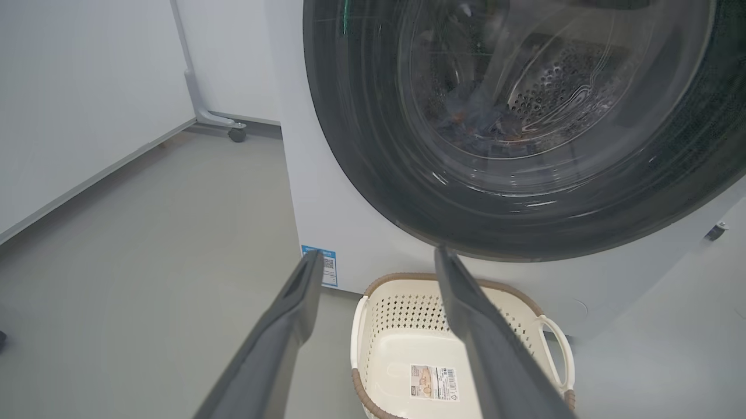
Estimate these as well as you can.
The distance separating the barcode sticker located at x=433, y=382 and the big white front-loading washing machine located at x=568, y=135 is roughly 42.6 cm.
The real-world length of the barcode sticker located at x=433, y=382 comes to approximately 7.7 cm.
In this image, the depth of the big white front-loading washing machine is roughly 35.8 cm.
